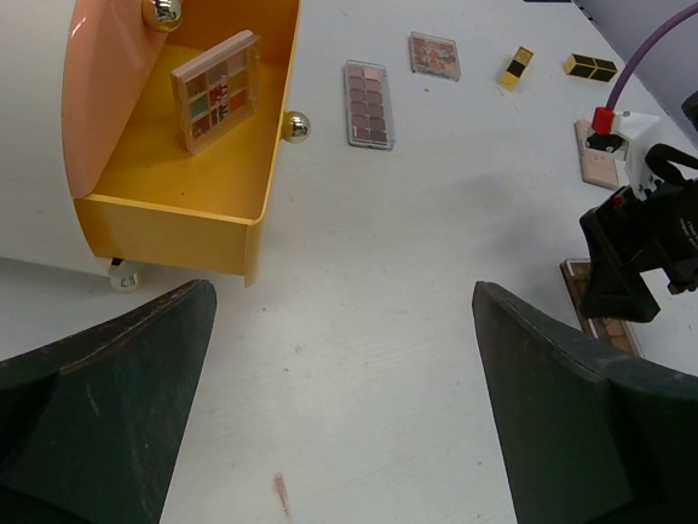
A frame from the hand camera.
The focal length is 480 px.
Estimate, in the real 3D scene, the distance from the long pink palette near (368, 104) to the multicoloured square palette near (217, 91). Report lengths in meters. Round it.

0.26 m

